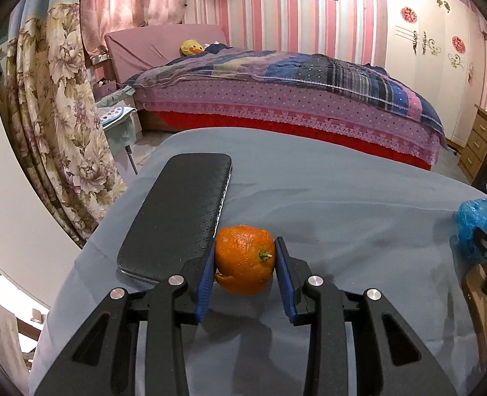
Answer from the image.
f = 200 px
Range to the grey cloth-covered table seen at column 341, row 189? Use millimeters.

About 190 mm.

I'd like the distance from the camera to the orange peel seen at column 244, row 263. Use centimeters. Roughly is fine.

Maybe 10 cm.

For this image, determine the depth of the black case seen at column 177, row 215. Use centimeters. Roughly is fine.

Roughly 17 cm from the viewpoint.

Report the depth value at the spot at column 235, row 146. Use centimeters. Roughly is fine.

It's roughly 25 cm from the lens.

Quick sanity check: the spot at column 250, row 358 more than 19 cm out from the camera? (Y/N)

N

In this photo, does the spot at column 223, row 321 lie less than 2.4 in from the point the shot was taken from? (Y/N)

N

